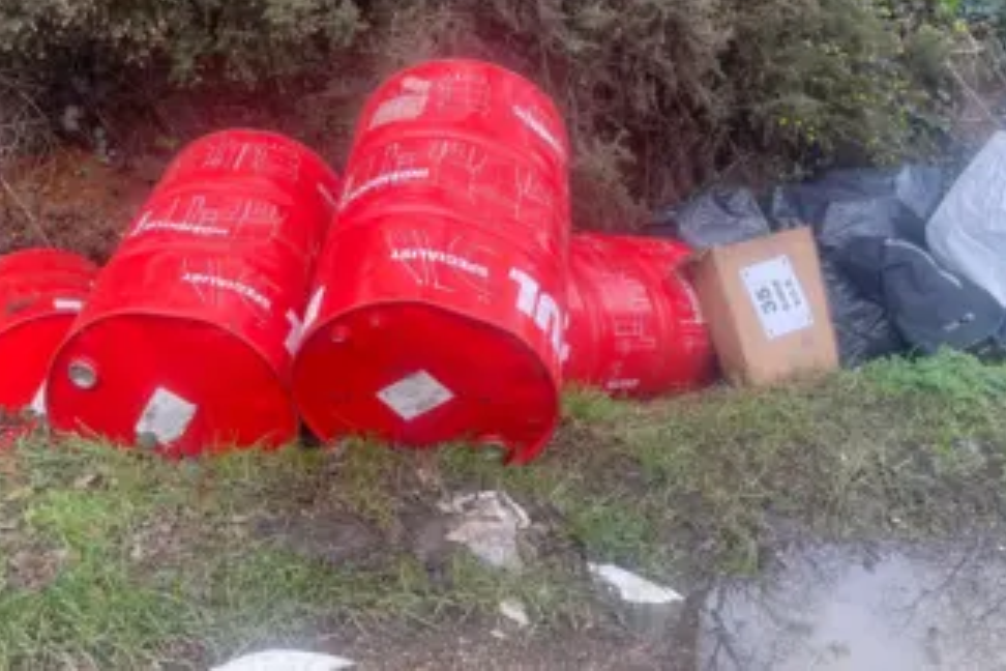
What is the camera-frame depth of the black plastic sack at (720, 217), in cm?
484.4
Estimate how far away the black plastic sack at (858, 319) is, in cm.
440.2
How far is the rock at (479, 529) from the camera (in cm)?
320.3
